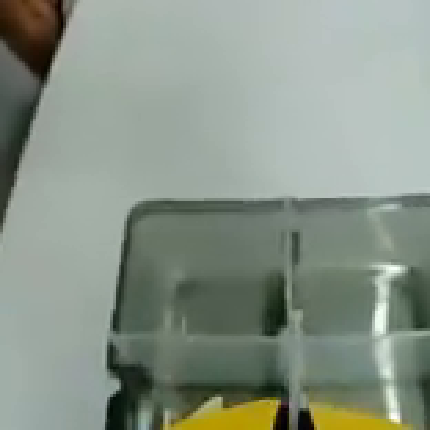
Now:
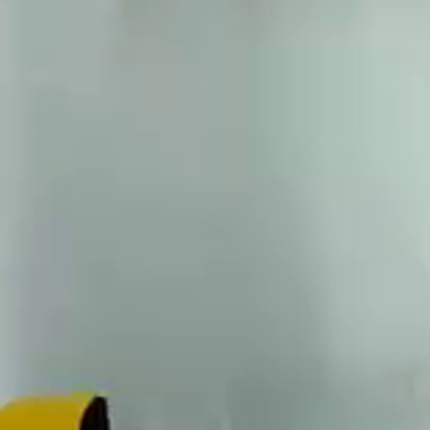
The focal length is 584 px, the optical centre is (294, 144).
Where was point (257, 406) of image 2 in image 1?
out of view
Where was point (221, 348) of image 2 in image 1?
out of view
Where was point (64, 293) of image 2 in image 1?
out of view
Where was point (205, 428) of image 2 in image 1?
out of view
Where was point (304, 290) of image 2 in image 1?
out of view
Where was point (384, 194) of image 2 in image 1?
out of view
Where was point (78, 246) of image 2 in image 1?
out of view
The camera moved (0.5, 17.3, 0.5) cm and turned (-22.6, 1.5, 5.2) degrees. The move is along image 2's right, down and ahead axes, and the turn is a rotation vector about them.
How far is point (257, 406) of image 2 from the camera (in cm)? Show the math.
In image 1: out of view, so can't triangulate
Depth ~ 14.6 cm
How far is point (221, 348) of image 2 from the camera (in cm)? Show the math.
In image 1: out of view, so can't triangulate
Depth ~ 15.1 cm
